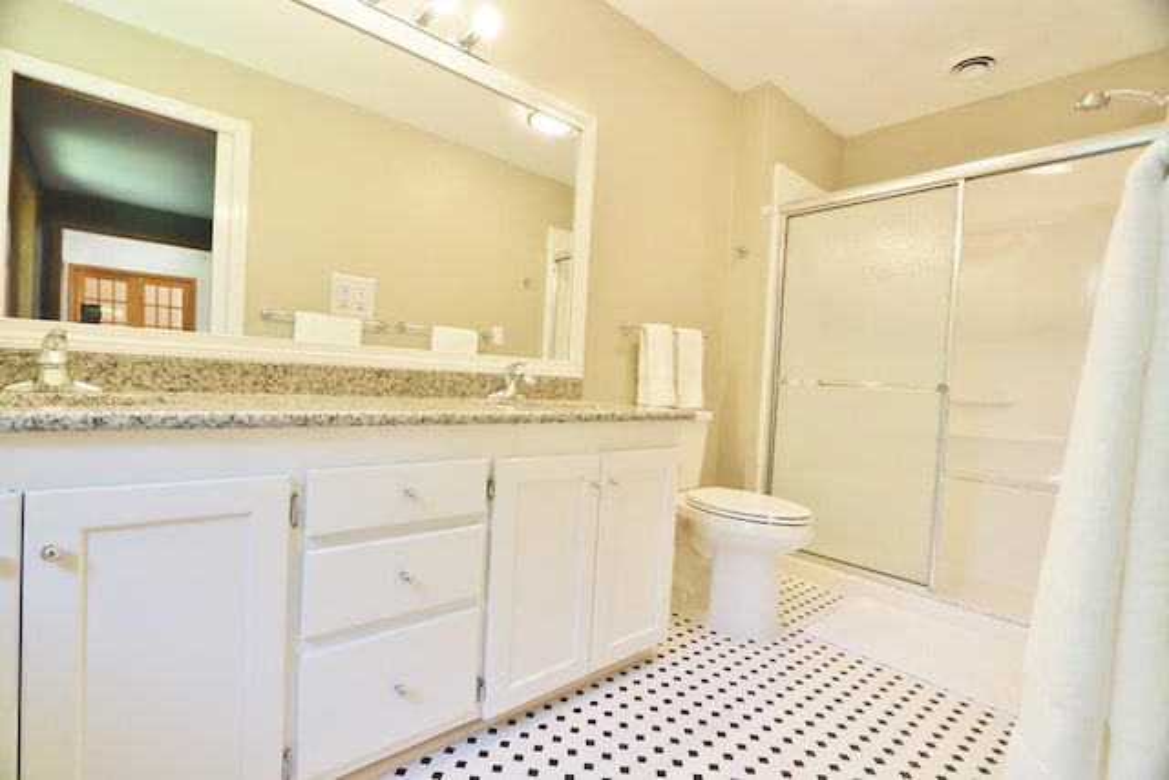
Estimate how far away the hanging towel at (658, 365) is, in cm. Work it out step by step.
Opposite edges: (656, 323), (655, 408)
Physical span ≈ 33.9 cm
Span in the image = √((656 - 655)² + (408 - 323)²) = 85 px
Focal length ≈ 520 px
Depth = focal length · physical span / span in the image = 520 · 33.9 / 85 = 207.4 cm
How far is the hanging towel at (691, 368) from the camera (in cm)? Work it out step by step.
Opposite edges: (689, 328), (688, 409)
Physical span ≈ 34.2 cm
Span in the image = √((689 - 688)² + (409 - 328)²) = 81 px
Depth = focal length · physical span / span in the image = 520 · 34.2 / 81 = 219.6 cm
